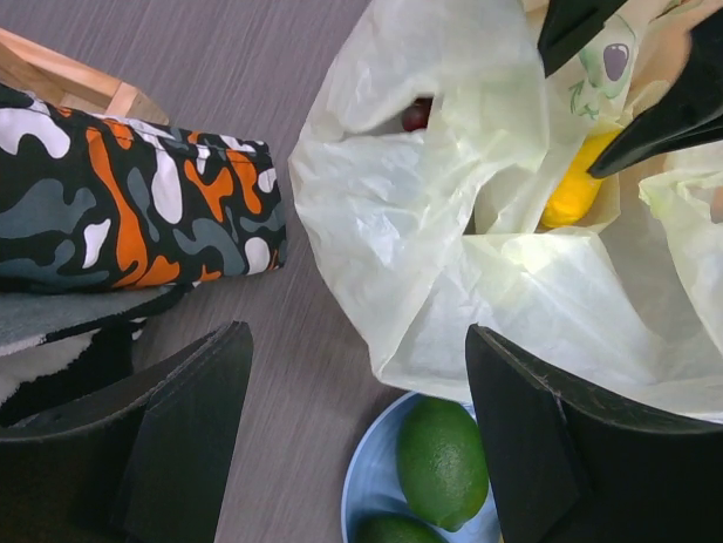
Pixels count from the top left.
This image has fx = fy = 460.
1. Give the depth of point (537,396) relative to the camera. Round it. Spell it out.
nine centimetres
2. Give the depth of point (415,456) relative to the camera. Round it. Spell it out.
twenty-nine centimetres
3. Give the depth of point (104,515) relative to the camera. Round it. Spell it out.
seven centimetres
